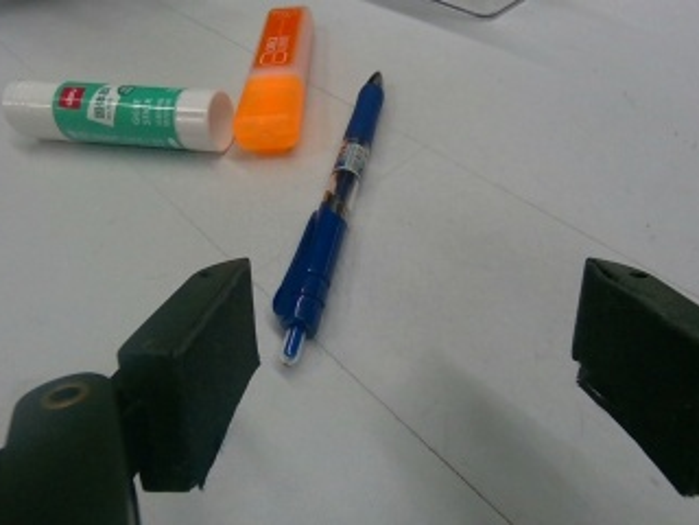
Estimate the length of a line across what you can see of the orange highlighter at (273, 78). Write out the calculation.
Real span ≈ 2.5 cm
Opposite edges: (249, 75), (305, 83)
Span in the image = √((305 - 249)² + (83 - 75)²) = 57 px
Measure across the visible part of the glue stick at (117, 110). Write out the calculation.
Real span ≈ 2.3 cm
Opposite edges: (115, 142), (119, 85)
Span in the image = √((119 - 115)² + (142 - 85)²) = 57 px
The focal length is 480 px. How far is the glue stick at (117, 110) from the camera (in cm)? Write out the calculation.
Distance = focal length × real span / span in the image = 480 × 2.3 / 57 = 19.4 cm
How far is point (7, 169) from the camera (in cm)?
20.9
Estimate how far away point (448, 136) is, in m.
0.204
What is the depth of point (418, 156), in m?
0.198
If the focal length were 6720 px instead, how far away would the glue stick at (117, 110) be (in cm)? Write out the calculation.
Distance = focal length × real span / span in the image = 6720 × 2.3 / 57 = 271.2 cm
